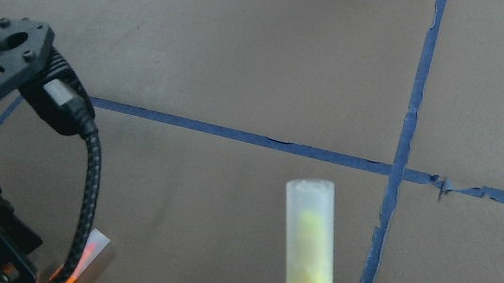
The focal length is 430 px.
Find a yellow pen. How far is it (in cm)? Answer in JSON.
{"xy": [310, 197], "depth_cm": 14.4}
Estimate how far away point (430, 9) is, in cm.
42.5
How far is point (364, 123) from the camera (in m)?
0.36
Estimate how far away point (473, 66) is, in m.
0.37
